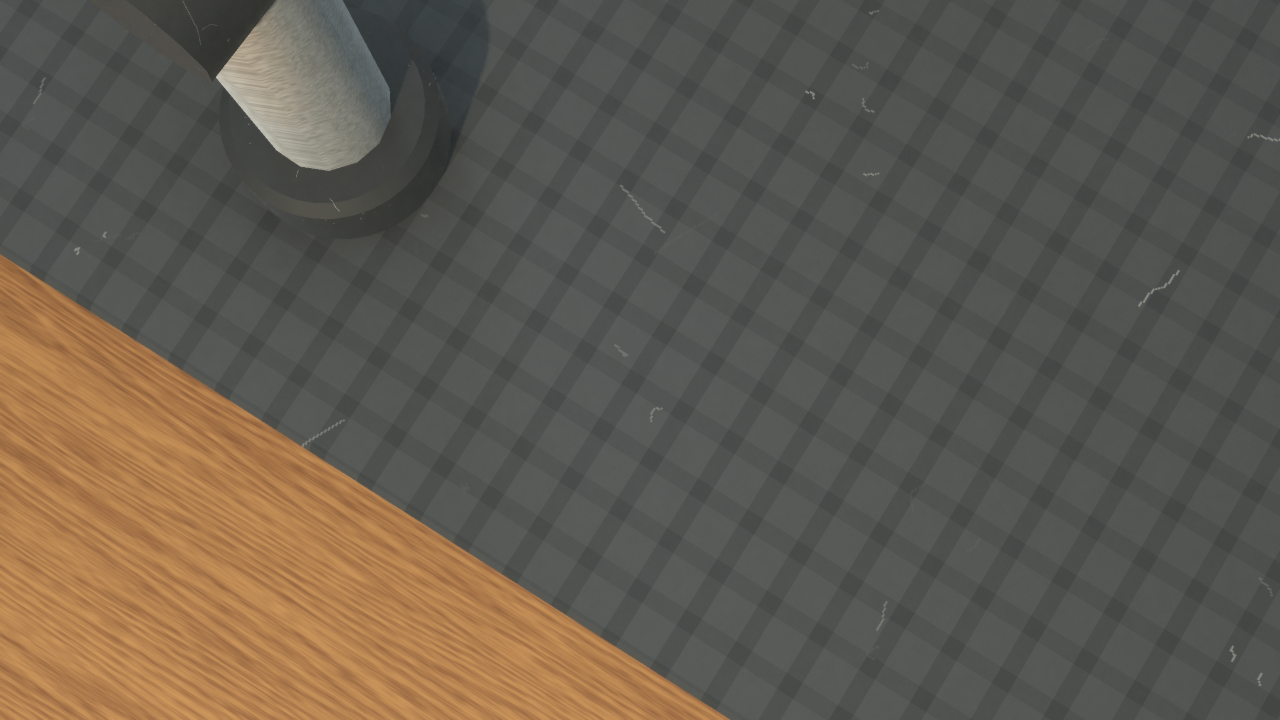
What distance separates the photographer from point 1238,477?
21.25 inches

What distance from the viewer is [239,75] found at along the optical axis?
44.0 cm

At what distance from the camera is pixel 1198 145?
1.829 feet

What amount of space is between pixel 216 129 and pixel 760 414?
204 millimetres

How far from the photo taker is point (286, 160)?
528mm

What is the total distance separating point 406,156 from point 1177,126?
25.2cm

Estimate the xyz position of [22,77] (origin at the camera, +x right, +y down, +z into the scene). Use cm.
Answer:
(-20.7, -9.5, 57.1)

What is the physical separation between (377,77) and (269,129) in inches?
1.50

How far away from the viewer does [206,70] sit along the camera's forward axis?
37.7 cm

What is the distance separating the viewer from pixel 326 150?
1.667ft

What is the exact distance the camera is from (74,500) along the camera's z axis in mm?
1169

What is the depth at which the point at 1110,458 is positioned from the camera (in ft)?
1.777

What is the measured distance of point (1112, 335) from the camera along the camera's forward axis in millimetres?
548

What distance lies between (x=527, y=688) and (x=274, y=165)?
0.677 metres

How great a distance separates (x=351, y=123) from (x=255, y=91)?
0.050 meters

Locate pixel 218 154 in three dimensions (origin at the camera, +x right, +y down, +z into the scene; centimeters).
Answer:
(-14.0, -6.8, 56.5)

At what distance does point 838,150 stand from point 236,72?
0.209 m

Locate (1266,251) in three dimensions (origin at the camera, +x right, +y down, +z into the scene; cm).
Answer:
(20.3, -3.5, 55.1)
